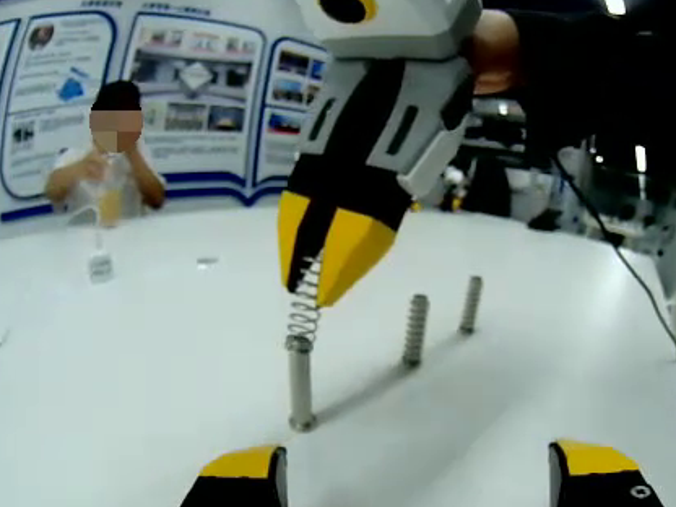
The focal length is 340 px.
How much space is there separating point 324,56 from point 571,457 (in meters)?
2.808

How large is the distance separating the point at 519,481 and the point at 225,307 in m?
0.308

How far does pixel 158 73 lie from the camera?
5.541 feet

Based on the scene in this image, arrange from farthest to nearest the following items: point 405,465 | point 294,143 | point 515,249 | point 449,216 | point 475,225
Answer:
point 294,143, point 449,216, point 475,225, point 515,249, point 405,465

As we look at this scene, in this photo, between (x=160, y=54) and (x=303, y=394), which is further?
(x=160, y=54)

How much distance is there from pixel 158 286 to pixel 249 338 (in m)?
0.184

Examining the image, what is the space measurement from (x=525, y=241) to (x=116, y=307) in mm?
1056

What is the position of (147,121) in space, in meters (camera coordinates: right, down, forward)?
(-1.182, -0.799, 1.743)

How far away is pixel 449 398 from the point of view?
8.46 inches

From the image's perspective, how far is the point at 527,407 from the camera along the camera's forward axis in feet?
0.658

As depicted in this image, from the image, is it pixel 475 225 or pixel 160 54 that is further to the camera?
pixel 160 54

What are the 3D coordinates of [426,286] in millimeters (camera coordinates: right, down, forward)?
(120, 45, 456)

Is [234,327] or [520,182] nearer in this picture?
[234,327]

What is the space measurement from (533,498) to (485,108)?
386.8 cm

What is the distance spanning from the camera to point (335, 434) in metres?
0.181

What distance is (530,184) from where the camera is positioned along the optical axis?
7.146 feet

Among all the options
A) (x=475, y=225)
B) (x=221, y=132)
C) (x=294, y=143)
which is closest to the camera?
(x=475, y=225)

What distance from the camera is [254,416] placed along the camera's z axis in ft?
0.630

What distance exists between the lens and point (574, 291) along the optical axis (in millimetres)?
481

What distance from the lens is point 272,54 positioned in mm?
2119

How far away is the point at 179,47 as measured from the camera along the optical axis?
1710 millimetres

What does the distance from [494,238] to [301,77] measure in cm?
201.0

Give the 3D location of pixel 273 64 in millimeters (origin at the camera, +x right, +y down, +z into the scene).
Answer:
(-510, -1323, 2152)
